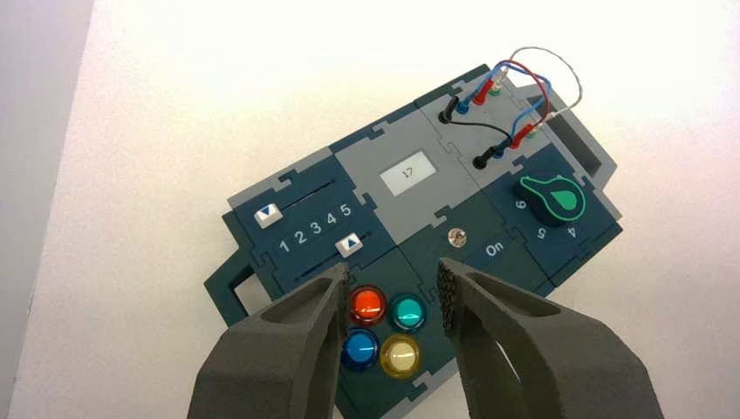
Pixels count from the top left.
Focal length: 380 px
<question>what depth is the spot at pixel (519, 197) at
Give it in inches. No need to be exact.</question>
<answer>14 inches</answer>
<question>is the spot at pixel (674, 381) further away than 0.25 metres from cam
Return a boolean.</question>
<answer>True</answer>
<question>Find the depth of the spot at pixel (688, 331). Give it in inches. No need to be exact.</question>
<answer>17 inches</answer>
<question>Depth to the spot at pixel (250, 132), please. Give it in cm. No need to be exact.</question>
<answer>43 centimetres</answer>
